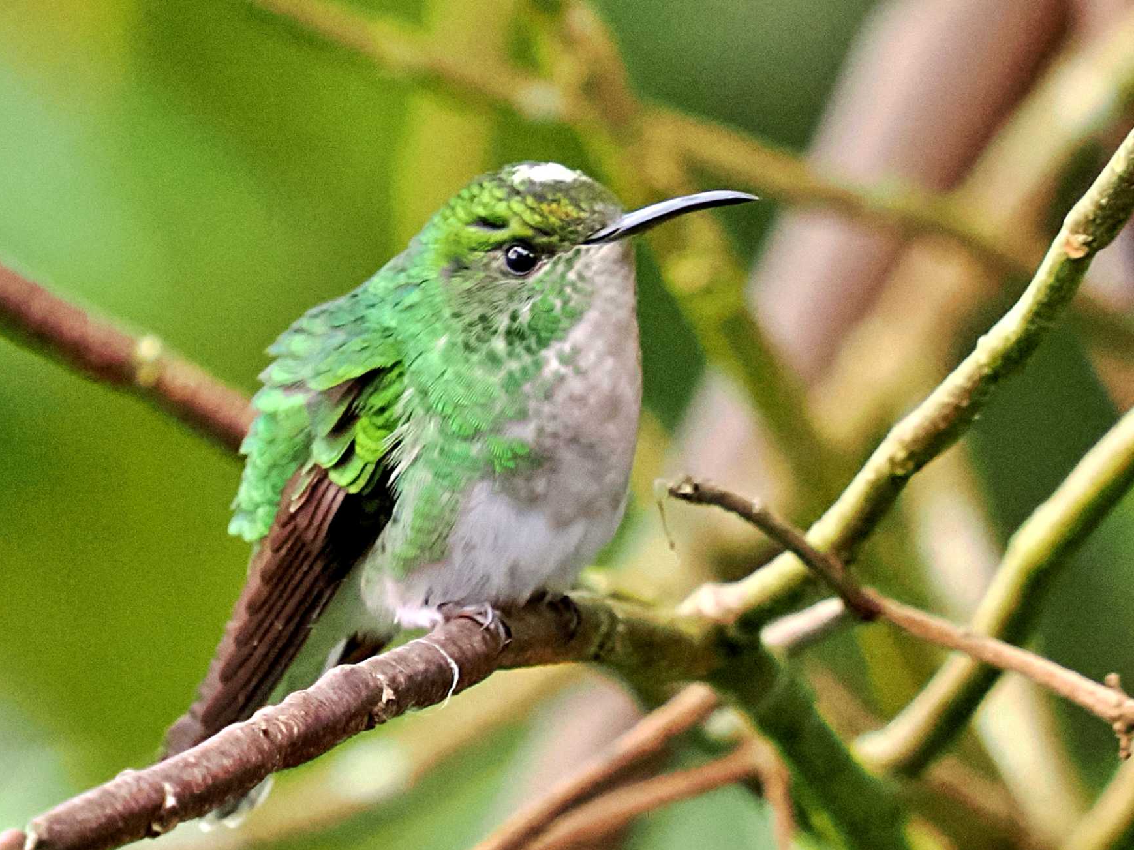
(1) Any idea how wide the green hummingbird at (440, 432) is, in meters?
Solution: 0.033 meters, roughly.
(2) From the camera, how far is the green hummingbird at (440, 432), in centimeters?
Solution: I'd estimate 19.5 centimeters.
